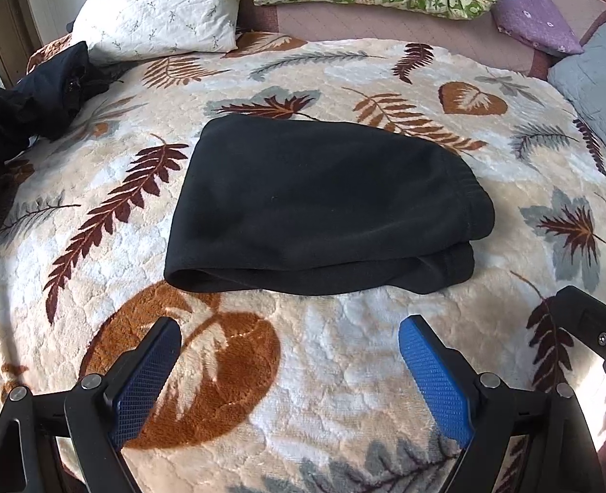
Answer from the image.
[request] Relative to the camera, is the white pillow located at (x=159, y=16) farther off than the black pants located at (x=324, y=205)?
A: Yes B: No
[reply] A
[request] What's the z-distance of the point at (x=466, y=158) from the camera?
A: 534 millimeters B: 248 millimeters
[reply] B
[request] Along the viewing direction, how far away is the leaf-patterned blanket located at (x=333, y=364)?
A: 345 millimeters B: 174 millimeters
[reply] B
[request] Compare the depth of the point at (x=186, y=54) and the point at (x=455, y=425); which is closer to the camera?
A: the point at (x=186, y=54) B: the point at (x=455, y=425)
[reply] B
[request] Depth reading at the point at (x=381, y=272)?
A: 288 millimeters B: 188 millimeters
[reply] B
